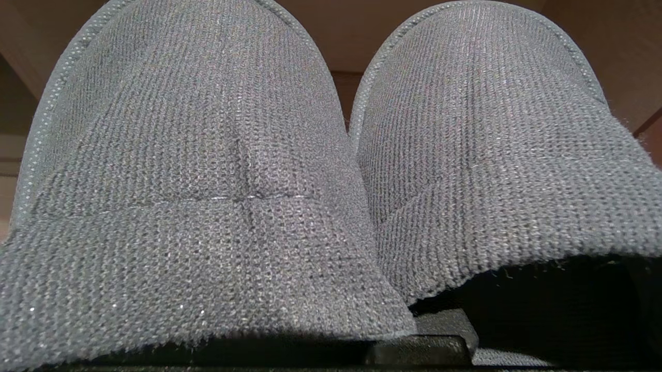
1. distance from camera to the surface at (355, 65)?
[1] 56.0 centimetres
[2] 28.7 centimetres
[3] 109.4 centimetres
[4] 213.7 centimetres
3
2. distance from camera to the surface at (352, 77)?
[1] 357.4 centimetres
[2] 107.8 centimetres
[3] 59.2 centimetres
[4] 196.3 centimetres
2
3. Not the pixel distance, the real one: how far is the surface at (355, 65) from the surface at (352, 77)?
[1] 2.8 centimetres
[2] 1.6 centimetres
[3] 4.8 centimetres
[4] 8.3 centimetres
3
